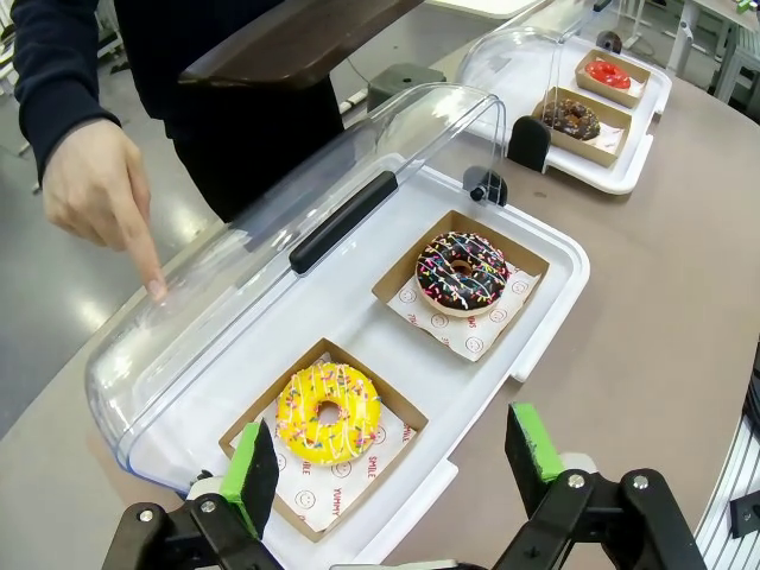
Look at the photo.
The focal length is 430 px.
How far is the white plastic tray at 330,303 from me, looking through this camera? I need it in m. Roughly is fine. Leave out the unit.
0.46
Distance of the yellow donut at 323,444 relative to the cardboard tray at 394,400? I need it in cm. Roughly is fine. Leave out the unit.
8
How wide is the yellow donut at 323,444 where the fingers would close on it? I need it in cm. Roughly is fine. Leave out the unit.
9
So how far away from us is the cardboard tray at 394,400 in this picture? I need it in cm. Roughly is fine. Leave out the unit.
38
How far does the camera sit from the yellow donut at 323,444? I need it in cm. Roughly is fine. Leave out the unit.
35
